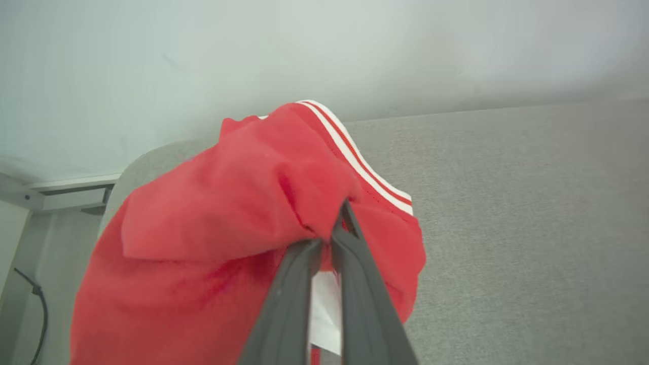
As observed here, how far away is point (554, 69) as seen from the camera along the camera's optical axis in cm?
40.7

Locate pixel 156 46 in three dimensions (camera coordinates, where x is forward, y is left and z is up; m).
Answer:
(0.337, 0.233, 0.181)

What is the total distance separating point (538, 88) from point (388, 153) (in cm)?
37.9

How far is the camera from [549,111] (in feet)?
1.145

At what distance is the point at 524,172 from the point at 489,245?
11.3 cm

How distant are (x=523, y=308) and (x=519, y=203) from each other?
10.8 cm

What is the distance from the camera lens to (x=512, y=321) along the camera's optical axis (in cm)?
20.8

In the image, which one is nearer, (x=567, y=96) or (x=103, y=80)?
(x=103, y=80)

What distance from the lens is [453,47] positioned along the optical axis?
0.364m

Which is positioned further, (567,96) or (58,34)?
(567,96)

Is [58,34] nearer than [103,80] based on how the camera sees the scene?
Yes

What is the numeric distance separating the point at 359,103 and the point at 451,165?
0.725 feet

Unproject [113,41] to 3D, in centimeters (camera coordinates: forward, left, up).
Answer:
(32.4, 28.8, 18.4)

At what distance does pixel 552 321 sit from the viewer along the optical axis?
20.7cm

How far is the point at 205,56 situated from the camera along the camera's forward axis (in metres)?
0.355

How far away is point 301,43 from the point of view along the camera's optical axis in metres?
0.346

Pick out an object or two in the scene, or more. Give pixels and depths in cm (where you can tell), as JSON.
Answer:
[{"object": "red garment", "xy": [218, 213]}, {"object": "light ledge", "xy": [71, 183], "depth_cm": 61.9}, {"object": "thin dark cable", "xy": [35, 291]}]

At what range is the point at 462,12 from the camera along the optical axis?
318 millimetres
